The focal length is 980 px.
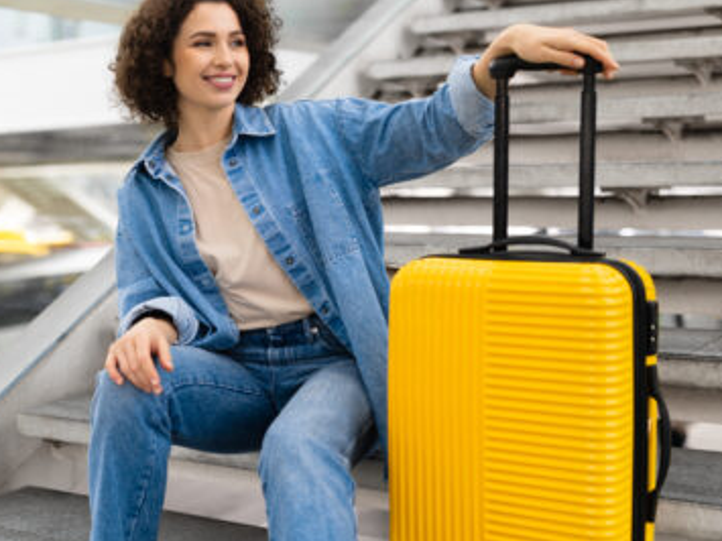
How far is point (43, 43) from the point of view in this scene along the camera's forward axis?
8.74 feet

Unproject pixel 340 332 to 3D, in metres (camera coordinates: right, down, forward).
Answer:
(-0.03, 0.10, 1.54)

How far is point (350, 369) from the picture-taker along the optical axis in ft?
4.98

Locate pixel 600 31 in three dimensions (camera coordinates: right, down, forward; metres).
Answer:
(0.77, -0.77, 3.25)

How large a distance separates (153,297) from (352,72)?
1.65 metres

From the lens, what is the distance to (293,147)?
159 cm

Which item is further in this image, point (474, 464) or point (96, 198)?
point (96, 198)

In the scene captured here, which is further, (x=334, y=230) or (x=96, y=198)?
(x=96, y=198)

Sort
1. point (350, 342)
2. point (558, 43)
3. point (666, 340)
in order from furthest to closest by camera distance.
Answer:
1. point (666, 340)
2. point (350, 342)
3. point (558, 43)

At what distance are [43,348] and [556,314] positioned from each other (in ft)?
4.17

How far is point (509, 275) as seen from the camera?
4.00 feet

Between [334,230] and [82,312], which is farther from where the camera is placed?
[82,312]

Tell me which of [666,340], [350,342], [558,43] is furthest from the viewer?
[666,340]

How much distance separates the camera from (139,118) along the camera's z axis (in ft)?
5.81

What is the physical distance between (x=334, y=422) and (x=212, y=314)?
0.99ft

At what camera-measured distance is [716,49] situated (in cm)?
267

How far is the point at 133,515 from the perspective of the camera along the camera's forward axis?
1.38m

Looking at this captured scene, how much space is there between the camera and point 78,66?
2788 millimetres

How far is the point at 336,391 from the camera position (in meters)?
1.44

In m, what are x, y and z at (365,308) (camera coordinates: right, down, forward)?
(0.01, 0.06, 1.50)

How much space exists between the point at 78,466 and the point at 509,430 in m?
1.16

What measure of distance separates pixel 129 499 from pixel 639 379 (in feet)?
2.32

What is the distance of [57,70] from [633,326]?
2081mm
